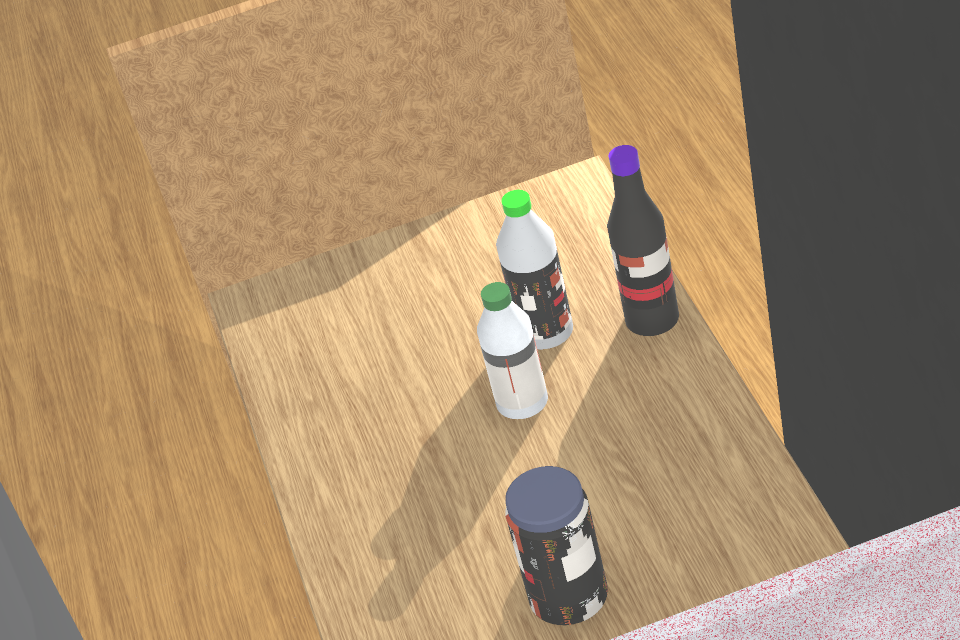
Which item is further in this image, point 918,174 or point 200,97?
point 200,97

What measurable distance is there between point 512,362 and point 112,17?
9.409ft

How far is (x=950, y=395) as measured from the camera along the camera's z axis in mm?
2030

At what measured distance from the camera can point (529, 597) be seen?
72.79 inches

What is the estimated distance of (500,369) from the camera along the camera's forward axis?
201.8 cm

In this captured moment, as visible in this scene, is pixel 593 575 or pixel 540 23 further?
pixel 540 23

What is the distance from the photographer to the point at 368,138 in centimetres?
233.8

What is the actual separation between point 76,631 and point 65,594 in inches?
28.13

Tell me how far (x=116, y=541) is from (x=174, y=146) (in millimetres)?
1267

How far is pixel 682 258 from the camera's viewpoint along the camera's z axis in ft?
11.844

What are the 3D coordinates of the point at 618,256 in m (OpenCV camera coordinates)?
(0.147, -0.067, 2.055)

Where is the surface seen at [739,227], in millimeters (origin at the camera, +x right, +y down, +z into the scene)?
(487, -174, 3643)

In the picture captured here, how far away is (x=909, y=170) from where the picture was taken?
191.3cm

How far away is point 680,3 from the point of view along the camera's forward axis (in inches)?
165.98

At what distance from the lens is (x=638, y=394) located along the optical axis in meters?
2.059

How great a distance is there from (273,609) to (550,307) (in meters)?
1.249

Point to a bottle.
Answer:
(640, 250)
